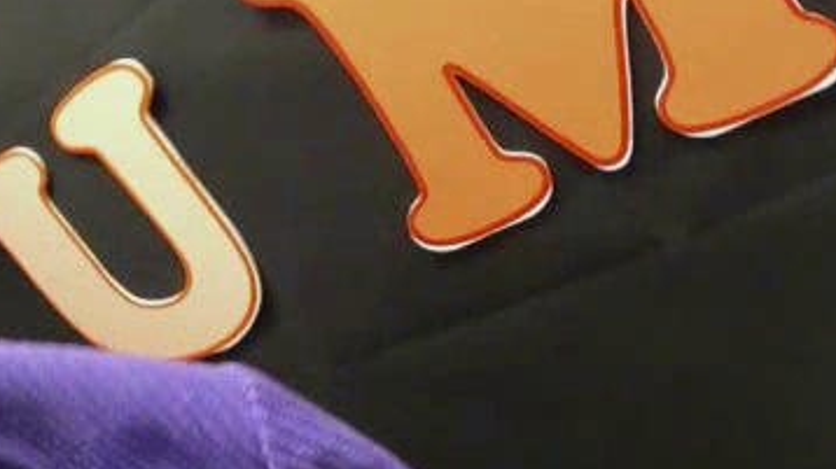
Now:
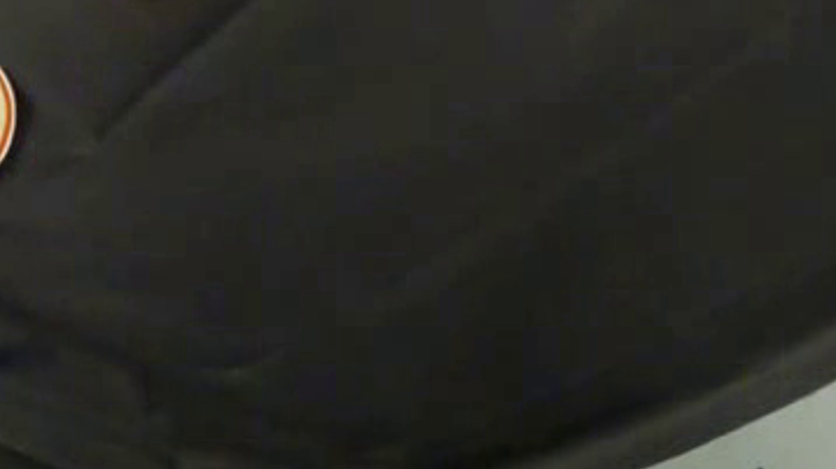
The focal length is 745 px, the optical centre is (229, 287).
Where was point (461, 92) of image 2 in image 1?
[714, 434]
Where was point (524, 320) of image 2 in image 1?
out of view
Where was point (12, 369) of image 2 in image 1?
out of view
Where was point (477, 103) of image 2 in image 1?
[724, 448]
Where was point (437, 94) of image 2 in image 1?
[690, 430]
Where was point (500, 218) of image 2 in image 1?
out of view
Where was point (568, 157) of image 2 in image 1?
out of view
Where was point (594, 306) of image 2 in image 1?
out of view
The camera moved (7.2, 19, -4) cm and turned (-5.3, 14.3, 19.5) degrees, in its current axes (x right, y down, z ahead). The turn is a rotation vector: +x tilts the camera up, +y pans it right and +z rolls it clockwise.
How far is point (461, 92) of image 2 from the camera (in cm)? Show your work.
In image 1: (714, 434)
Lens distortion: too large to triangulate
Depth ≈ 71.0 cm
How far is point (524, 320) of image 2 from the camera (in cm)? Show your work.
In image 1: out of view, so can't triangulate
Depth ≈ 92.0 cm
